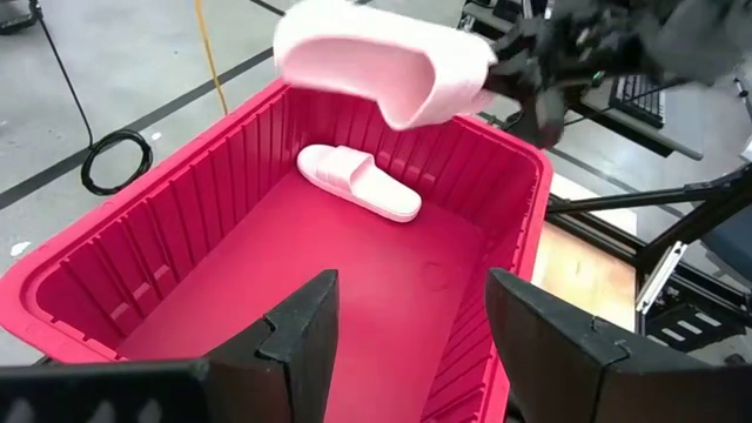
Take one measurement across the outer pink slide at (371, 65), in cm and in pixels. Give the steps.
Physical size: about 23.1 cm
Opposite edges: (274, 40), (491, 96)
Size in pixels = sqrt((491 - 274)^2 + (96 - 40)^2) = 224 px
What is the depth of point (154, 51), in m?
2.20
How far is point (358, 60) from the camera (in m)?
0.35
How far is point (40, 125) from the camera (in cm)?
169.3
